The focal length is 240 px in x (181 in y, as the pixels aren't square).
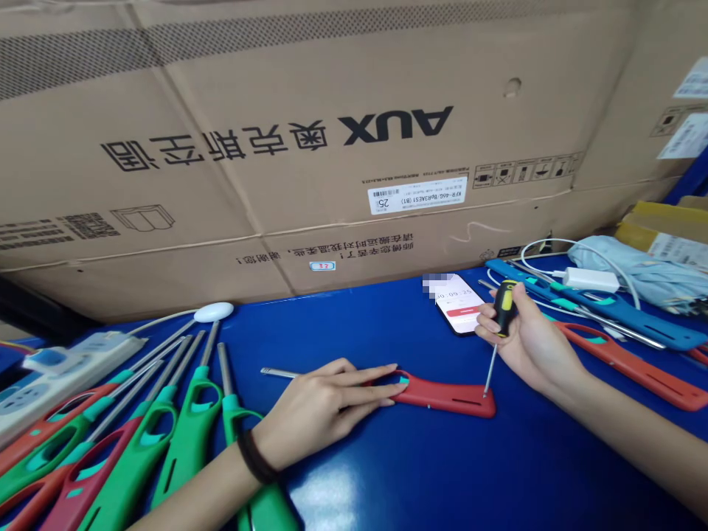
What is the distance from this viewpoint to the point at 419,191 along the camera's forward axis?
330 millimetres

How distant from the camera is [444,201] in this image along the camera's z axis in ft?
1.125

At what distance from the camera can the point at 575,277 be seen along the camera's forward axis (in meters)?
0.360

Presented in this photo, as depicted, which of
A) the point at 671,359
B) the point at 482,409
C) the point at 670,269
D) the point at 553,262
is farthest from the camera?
the point at 553,262

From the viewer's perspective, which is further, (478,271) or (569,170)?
(478,271)

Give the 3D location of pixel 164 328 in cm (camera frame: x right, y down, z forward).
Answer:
(-32.0, 14.2, 43.8)

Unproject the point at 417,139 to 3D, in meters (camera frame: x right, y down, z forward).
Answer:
(0.080, -0.204, 0.283)

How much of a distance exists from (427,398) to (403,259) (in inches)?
10.83

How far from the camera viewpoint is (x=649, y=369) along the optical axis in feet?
0.728

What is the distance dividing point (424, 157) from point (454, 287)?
27.1 cm

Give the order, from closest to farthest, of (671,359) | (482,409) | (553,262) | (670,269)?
(482,409) < (671,359) < (670,269) < (553,262)

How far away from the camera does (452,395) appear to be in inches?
9.24

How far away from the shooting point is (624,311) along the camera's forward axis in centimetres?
28.6

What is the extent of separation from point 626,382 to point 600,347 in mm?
46

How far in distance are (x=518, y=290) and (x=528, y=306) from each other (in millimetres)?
26

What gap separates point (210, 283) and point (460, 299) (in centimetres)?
41.8

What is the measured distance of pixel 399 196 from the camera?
0.334 metres

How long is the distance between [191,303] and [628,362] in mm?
629

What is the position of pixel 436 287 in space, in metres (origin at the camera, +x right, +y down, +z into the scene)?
(0.150, 0.052, 0.407)

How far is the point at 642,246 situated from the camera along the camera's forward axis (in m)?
0.362

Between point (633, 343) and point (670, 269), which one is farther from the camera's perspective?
point (670, 269)

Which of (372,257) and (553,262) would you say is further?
(553,262)

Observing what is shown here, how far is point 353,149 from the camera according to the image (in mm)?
285
